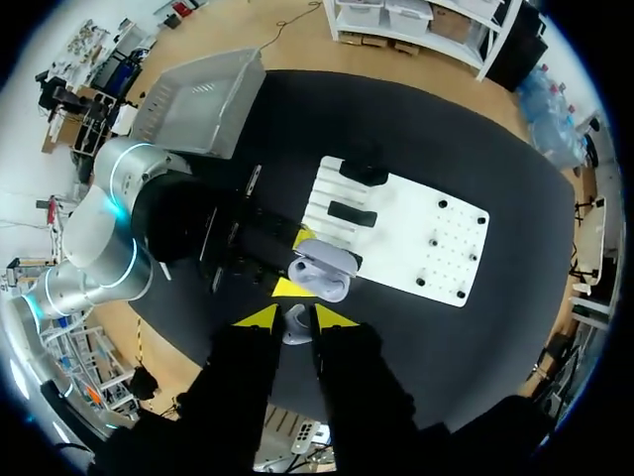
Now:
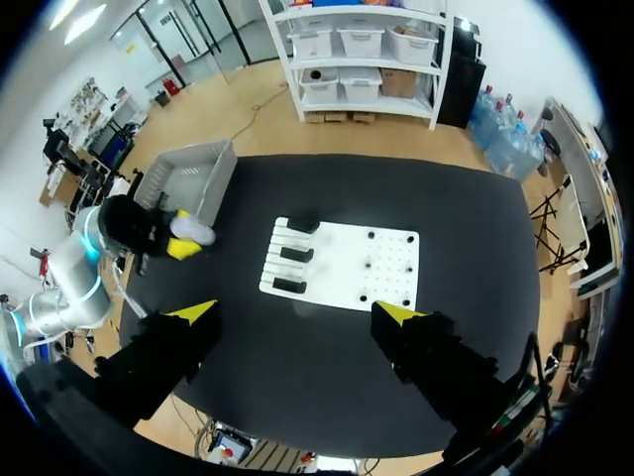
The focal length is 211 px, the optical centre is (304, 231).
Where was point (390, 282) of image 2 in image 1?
[451, 267]
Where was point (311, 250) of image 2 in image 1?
[373, 213]
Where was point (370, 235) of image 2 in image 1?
[442, 204]
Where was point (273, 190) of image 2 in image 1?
[318, 118]
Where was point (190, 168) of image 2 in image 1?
[202, 84]
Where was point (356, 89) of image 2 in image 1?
[402, 19]
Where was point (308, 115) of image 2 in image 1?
[343, 35]
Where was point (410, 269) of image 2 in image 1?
[474, 256]
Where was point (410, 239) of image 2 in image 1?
[481, 220]
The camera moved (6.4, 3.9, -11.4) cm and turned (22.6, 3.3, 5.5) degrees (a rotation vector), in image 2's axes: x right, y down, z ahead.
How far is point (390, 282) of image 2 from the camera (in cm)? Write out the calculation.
In image 1: (451, 267)
Lens distortion: too large to triangulate
Depth by eye ≈ 34.8 cm
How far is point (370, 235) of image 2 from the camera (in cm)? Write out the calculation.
In image 1: (442, 204)
Lens distortion: too large to triangulate
Depth by eye ≈ 38.3 cm
